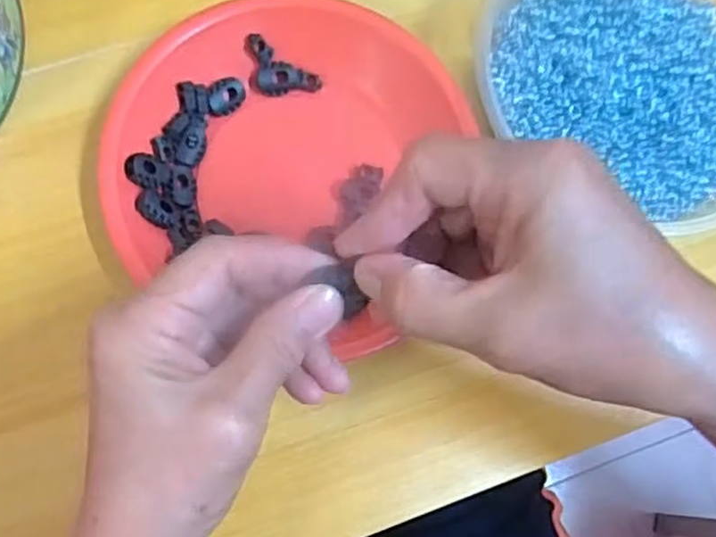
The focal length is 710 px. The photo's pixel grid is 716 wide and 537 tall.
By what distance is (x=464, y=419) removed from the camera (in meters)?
0.378

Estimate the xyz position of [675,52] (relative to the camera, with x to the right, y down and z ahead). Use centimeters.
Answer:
(17.4, -11.4, 42.6)

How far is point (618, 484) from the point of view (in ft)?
3.170

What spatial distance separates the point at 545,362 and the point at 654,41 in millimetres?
279

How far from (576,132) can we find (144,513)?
308mm

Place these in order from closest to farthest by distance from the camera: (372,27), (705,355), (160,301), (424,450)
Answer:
(705,355) < (160,301) < (424,450) < (372,27)

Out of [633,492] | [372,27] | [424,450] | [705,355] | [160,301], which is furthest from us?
[633,492]

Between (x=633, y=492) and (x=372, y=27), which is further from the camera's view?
(x=633, y=492)

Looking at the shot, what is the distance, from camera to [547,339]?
21.4 cm

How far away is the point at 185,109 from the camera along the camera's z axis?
399 millimetres

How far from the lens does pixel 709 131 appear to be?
416mm

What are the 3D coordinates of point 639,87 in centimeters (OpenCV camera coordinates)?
(15.3, -9.4, 41.8)

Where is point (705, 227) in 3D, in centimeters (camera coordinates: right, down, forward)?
(17.8, -1.7, 38.1)

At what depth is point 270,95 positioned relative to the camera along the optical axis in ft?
1.369

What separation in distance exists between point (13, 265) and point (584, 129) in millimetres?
316

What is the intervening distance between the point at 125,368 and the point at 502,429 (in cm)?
22.6

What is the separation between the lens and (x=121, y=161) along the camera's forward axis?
14.83 inches

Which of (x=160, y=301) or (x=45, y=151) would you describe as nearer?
(x=160, y=301)

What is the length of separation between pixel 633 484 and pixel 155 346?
2.932 feet

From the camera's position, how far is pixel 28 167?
1.284 ft

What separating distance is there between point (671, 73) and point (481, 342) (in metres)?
0.271

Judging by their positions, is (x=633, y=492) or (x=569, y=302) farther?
(x=633, y=492)

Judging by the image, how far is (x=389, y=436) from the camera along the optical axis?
1.235ft
